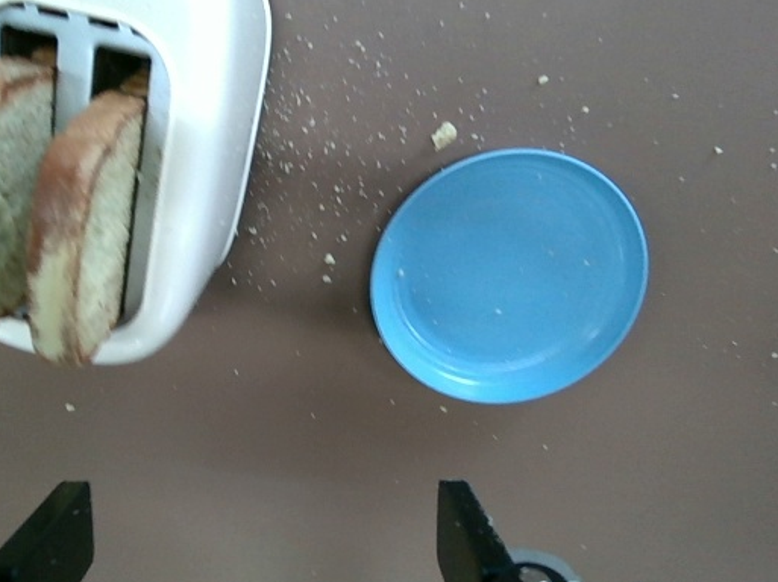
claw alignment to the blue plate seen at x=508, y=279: 164 millimeters right / 31 millimeters up
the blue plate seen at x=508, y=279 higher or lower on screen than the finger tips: higher
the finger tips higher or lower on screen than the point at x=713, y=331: lower
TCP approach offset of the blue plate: 284 millimeters
